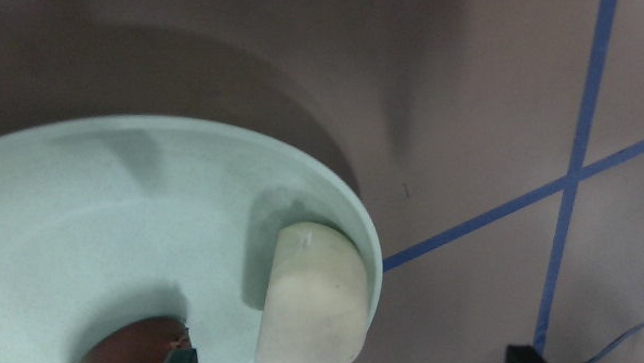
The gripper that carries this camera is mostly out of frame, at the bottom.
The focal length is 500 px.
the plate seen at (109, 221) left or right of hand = left
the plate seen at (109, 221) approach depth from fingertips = 15 millimeters
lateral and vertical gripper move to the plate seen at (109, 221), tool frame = left by 81 millimeters, up by 42 millimeters
